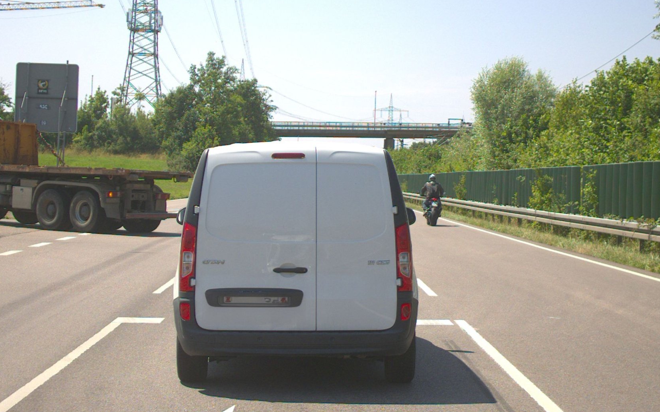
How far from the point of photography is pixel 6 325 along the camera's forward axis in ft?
45.0

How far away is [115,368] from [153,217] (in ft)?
79.0

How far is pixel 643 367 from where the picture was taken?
11130 mm

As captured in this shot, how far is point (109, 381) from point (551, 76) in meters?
58.4

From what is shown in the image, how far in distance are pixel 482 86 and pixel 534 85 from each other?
103 inches

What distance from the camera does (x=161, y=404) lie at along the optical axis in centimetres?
914

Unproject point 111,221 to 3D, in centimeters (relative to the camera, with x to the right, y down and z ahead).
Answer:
(-567, 40, 3528)

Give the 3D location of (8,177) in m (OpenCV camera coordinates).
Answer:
(-9.15, -0.81, 38.71)

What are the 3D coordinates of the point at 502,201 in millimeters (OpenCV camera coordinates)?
(6360, -171, 50405)

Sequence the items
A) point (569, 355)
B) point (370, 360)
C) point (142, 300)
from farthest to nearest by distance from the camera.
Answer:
point (142, 300) → point (569, 355) → point (370, 360)

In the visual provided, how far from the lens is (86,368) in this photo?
35.4 ft

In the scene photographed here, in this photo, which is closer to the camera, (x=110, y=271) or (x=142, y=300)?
(x=142, y=300)

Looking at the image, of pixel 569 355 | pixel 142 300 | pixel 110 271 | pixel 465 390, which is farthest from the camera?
pixel 110 271

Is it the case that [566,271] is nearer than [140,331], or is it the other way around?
[140,331]

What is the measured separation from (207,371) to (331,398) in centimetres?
91

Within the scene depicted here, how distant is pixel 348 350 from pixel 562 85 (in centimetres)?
5839

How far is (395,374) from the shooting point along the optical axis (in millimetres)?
9757

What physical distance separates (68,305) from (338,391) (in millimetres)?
7164

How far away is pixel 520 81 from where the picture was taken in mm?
65771

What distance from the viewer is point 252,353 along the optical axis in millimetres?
9387

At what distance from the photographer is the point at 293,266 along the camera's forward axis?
30.6 feet

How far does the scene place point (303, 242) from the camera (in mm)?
9326

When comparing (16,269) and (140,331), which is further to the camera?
(16,269)
